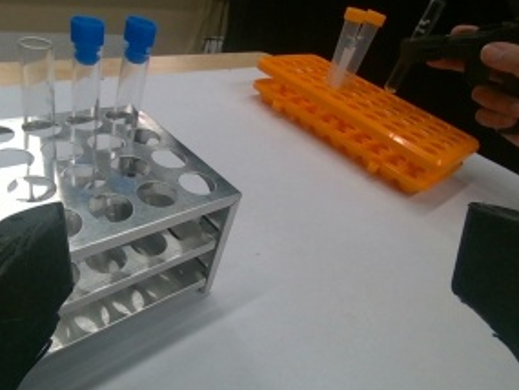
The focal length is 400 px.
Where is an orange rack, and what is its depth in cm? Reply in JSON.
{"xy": [408, 148], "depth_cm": 37.3}
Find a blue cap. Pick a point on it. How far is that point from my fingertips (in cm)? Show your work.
Where the fingertips would meet: at (255, 216), depth: about 11.2 cm
Blue cap: at (88, 26), depth: about 18.3 cm
Forward = object depth - fingertip depth = 18.3 - 11.2 = 7.1 cm
Right of the fingertips: about -7.1 cm
Down from the fingertips: about -8.7 cm
Distance = sqrt(forward^2 + right^2 + down^2) = sqrt(7.1^2 + (-7.1)^2 + (-8.7)^2) = 13.3 cm
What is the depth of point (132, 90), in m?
0.218
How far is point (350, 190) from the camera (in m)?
0.378
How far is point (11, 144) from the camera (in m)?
0.184
